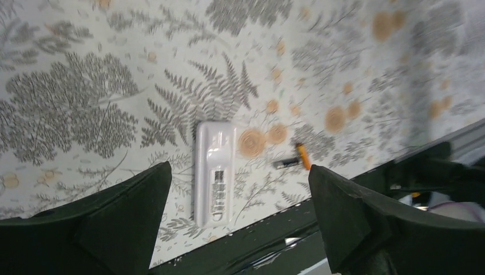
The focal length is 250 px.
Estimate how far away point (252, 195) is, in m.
0.343
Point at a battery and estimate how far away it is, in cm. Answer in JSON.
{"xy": [288, 162], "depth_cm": 35.1}
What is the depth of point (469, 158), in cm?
56.8
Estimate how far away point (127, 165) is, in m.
0.271
